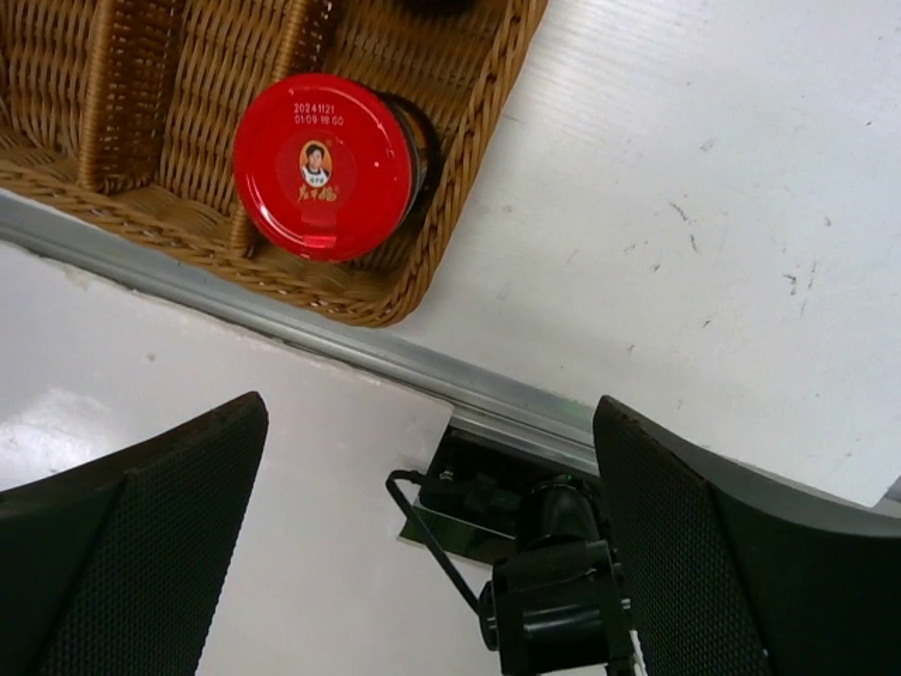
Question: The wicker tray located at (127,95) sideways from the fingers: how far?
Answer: 0.168 m to the left

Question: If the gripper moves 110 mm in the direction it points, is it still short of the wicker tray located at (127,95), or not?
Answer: Yes

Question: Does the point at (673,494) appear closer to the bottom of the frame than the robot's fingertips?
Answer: Yes

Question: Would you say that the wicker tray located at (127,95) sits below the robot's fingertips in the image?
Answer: No

